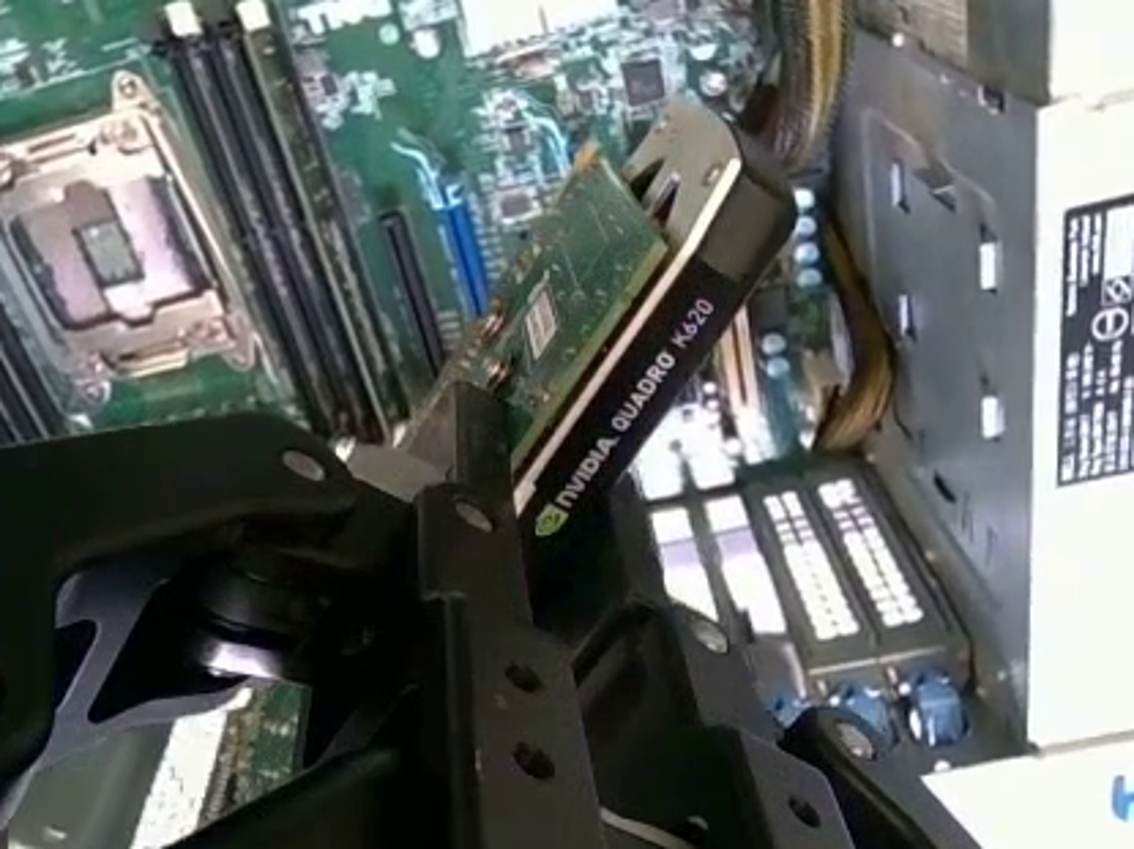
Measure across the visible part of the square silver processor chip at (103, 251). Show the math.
Actual size ≈ 8.6 cm
Edges: (61, 126), (144, 374)
Size in pixels = √((144 - 61)² + (374 - 126)²) = 262 px
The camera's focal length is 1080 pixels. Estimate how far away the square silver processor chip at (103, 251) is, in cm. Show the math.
Distance = focal length · actual size / size in pixels = 1080 · 8.6 / 262 = 35.5 cm
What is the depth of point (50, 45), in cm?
32.5
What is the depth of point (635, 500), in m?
0.14
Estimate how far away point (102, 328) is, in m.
0.37
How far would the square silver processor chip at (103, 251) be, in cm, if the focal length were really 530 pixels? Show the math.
Distance = focal length · actual size / size in pixels = 530 · 8.6 / 262 = 17.4 cm
